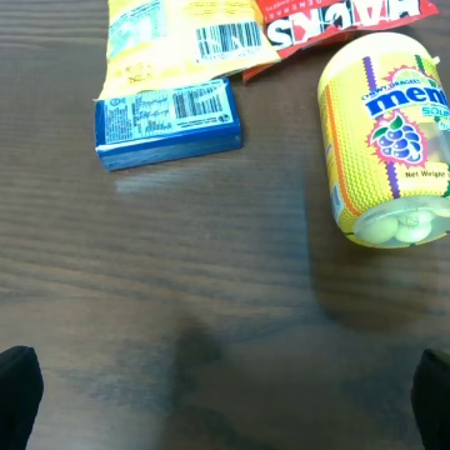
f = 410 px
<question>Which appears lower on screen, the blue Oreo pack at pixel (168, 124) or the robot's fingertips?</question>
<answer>In the picture, the robot's fingertips appear lower than the blue Oreo pack at pixel (168, 124).</answer>
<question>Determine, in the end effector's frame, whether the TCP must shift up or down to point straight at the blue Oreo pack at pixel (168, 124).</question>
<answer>It's up in the gripper's frame.</answer>
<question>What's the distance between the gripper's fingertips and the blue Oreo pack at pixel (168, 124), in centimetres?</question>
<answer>15.0 centimetres in a straight line.</answer>
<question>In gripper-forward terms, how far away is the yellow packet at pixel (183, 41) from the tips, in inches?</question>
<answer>Roughly 7.4 inches ahead of the tips.</answer>
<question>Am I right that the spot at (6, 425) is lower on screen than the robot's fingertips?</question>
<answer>Yes.</answer>
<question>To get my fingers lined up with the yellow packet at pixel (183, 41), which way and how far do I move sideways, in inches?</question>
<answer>From here, 0.9 inches to the left.</answer>
